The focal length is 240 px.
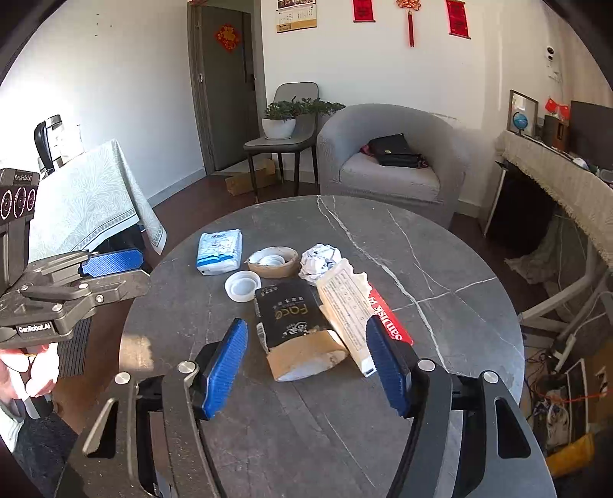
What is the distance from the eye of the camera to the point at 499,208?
1.041m

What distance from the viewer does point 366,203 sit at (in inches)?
16.02

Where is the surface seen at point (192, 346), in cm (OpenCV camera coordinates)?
(-11.0, 8.6, 19.9)

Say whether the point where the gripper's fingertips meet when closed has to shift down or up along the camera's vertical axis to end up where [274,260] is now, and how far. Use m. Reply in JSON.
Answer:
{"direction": "up", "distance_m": 0.034}

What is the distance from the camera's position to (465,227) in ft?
4.247

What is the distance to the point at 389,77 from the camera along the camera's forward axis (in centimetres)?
109.6

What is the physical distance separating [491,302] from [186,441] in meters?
0.309

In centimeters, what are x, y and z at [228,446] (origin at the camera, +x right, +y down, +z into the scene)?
(-5.9, 14.2, 12.8)

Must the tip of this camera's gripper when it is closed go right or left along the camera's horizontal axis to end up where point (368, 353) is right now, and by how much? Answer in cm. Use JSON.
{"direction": "right", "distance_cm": 3.7}

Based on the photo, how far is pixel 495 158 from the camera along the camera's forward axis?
1.070 meters

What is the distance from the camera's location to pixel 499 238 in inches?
44.43

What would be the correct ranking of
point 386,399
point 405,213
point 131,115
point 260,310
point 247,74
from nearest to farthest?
point 386,399 < point 260,310 < point 405,213 < point 131,115 < point 247,74

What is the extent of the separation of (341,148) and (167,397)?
114.9cm

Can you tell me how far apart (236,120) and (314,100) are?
1.421 metres

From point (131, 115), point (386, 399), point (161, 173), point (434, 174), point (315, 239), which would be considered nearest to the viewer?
point (386, 399)

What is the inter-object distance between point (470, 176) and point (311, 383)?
1.679 m

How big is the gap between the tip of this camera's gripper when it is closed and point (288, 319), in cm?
7.0

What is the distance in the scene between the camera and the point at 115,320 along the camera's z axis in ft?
2.680

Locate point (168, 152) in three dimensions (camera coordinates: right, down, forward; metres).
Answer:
(-1.284, -0.994, 1.771)

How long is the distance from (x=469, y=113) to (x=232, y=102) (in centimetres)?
230.9

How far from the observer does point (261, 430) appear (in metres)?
0.140

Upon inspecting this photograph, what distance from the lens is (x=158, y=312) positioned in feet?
0.758

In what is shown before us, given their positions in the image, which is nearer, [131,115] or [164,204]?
[131,115]

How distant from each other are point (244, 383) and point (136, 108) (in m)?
2.219

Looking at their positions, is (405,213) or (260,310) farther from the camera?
(405,213)

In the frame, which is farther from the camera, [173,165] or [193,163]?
[193,163]

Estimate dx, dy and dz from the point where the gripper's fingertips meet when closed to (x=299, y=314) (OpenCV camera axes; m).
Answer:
(-0.007, 0.012, 0.071)
